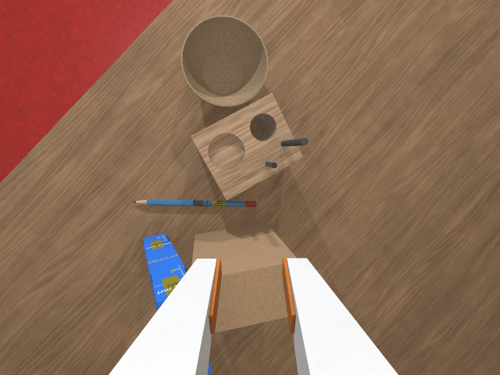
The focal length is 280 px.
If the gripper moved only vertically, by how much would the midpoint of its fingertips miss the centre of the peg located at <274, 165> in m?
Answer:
0.054
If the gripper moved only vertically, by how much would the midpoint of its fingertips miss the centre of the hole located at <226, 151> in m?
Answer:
0.036
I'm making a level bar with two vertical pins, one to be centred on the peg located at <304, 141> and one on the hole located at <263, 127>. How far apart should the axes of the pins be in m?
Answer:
0.026
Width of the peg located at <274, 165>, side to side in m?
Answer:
0.005
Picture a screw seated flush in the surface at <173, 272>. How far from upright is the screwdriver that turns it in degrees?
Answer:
90
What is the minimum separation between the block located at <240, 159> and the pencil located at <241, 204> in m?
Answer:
0.012
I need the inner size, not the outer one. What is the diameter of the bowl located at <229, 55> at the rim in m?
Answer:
0.087
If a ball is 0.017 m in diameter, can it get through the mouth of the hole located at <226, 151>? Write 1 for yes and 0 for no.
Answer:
1
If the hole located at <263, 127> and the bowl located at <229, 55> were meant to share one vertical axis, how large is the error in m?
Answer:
0.076
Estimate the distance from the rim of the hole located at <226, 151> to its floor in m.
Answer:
0.006
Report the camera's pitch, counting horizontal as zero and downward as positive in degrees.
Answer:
78
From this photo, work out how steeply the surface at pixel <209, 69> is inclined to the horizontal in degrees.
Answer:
0
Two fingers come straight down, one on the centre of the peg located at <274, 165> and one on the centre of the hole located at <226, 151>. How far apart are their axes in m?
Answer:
0.043
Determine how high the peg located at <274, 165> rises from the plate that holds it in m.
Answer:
0.028
